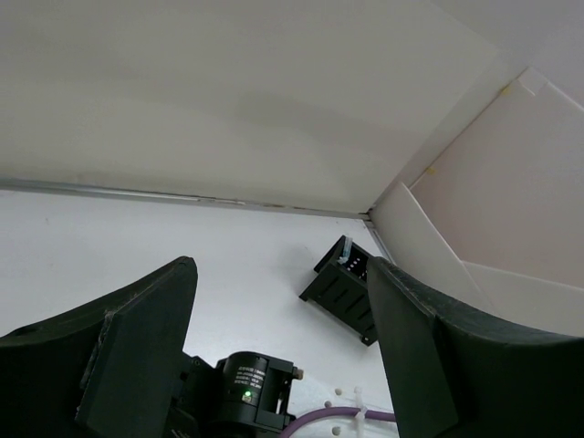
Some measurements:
Prompt: What's the camera depth reading for the spot at (401, 355)?
Response: 10.4 centimeters

Prompt: checking depth order, the spot at (492, 65) or the spot at (135, 370) nearer the camera?
Response: the spot at (135, 370)

Prompt: 13 centimeters — is the spot at (139, 335) closer than that to the camera?
Response: yep

Prompt: Checking: how far is the spot at (83, 276) from my camera right now?
Response: 58.0 centimeters

Prompt: So how far is the spot at (139, 335) from the spot at (225, 400)?
Response: 25.1 centimeters

Prompt: How far into the scene is the spot at (225, 400), counting from the camera?
Response: 31.1 centimeters

